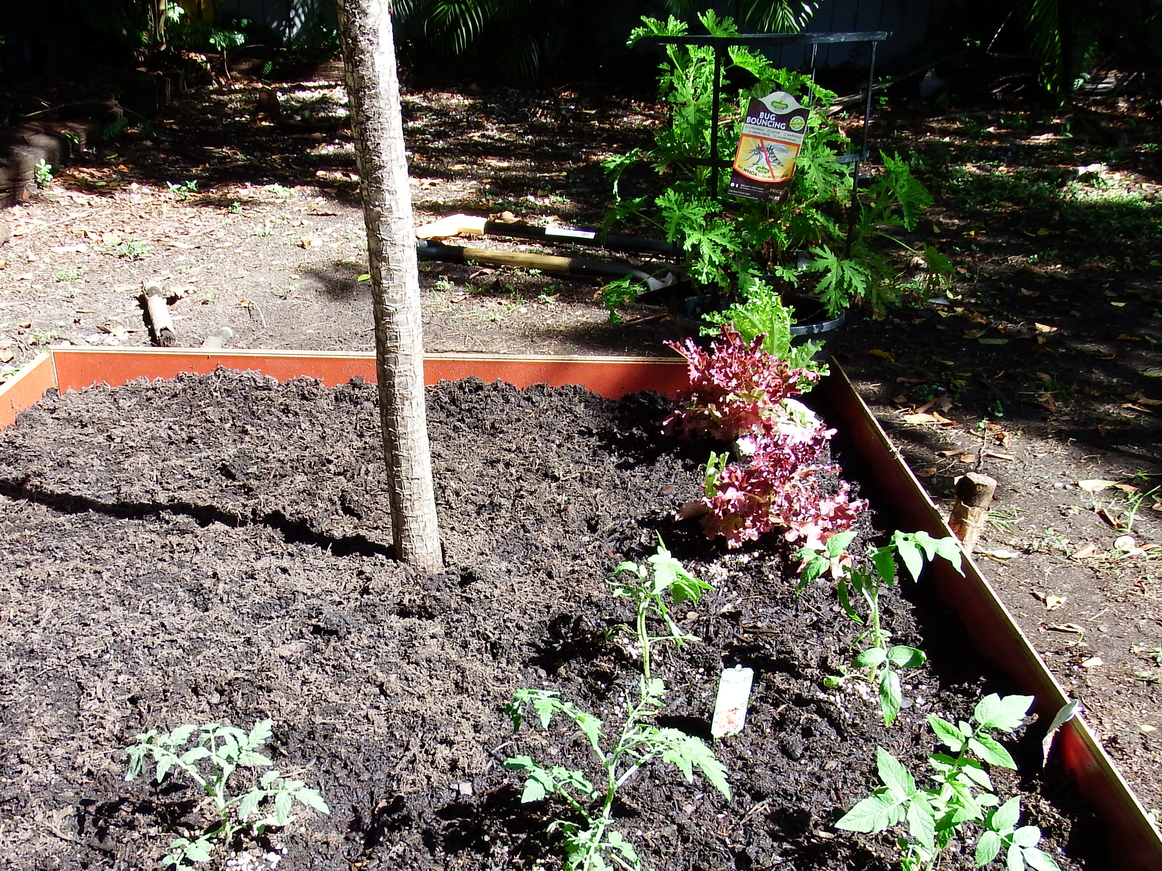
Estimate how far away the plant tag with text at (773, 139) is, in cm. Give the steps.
Endpoints: (783, 91), (755, 199)
Physical span: about 37.7 cm
Span in pixels = sqrt((783 - 755)^2 + (199 - 91)^2) = 112 px
Focal length: about 1040 px
Distance from the camera = focal length * physical span / span in pixels = 1040 * 37.7 / 112 = 350.1 cm
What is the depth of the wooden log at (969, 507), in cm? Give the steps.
Endpoints: (986, 475), (964, 548)
Physical span: about 20.9 cm
Span in pixels = sqrt((986 - 964)^2 + (548 - 475)^2) = 76 px
Distance from the camera = focal length * physical span / span in pixels = 1040 * 20.9 / 76 = 286.0 cm
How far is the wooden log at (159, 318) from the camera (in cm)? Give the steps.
Endpoints: (149, 282), (167, 347)
Physical span: about 28.8 cm
Span in pixels = sqrt((167 - 149)^2 + (347 - 282)^2) = 67 px
Distance from the camera = focal length * physical span / span in pixels = 1040 * 28.8 / 67 = 447.0 cm
